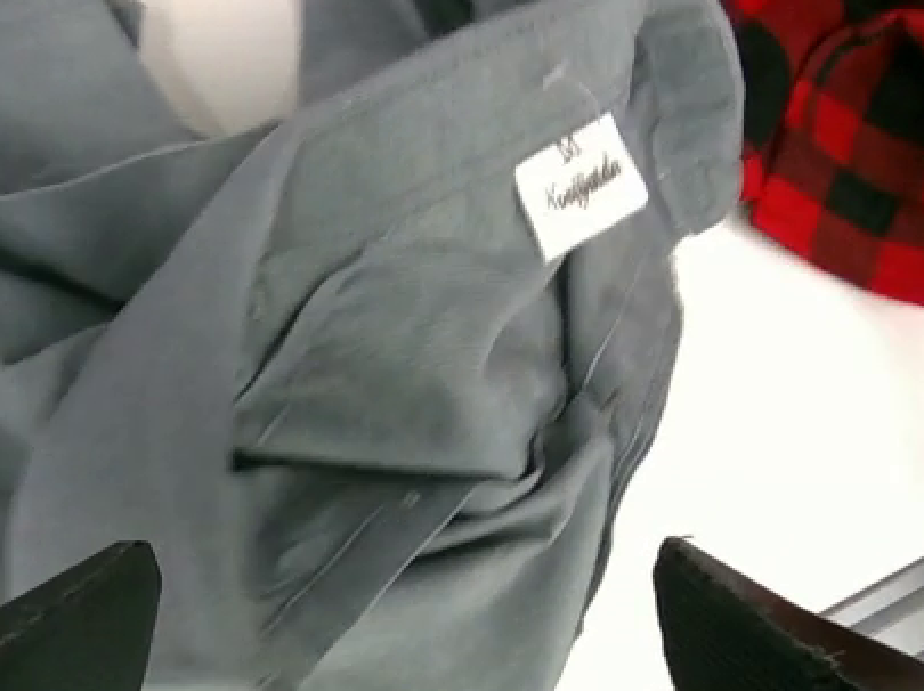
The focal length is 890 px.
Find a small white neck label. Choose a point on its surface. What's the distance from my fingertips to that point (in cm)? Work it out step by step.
Where the fingertips would meet: at (396, 563), depth ≈ 14.9 cm
Small white neck label: at (580, 183), depth ≈ 20.6 cm
Forward = object depth - fingertip depth = 20.6 - 14.9 = 5.7 cm
Right of the fingertips ≈ 4.3 cm
Down from the fingertips ≈ -8.1 cm
Straight-line distance = √(forward² + right² + down²) = √(5.7² + 4.3² + (-8.1)²) = 10.8 cm
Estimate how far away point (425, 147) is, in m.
0.185
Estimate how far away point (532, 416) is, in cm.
23.6
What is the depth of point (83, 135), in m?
0.278
